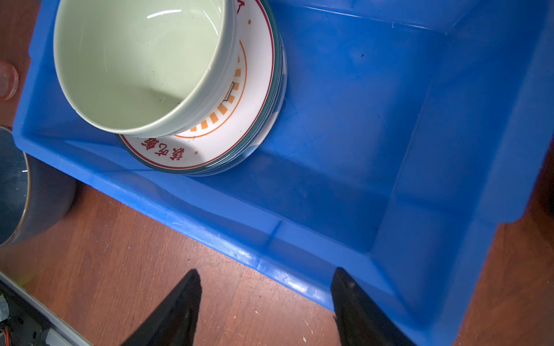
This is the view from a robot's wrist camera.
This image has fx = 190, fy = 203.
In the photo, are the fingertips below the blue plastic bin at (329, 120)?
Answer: yes
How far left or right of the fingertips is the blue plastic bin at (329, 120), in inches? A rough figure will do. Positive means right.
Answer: 3
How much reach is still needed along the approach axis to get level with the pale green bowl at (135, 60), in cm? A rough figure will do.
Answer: 17
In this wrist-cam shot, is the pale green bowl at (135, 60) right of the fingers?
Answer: no
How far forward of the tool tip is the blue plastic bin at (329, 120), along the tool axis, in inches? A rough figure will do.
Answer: 6
